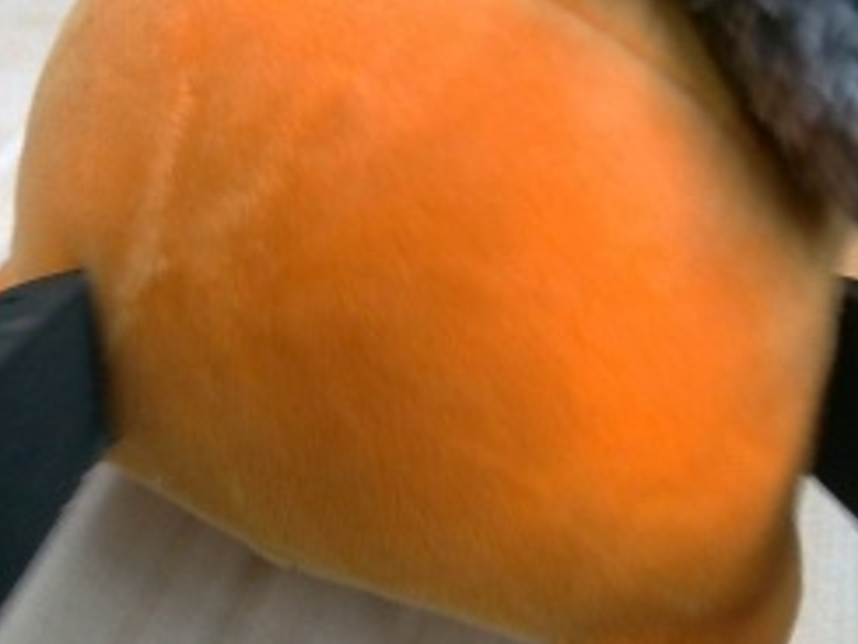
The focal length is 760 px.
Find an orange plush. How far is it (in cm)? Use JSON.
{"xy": [414, 194], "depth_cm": 6.9}
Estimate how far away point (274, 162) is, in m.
0.073
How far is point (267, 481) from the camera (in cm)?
8.3
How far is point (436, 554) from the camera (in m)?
0.077
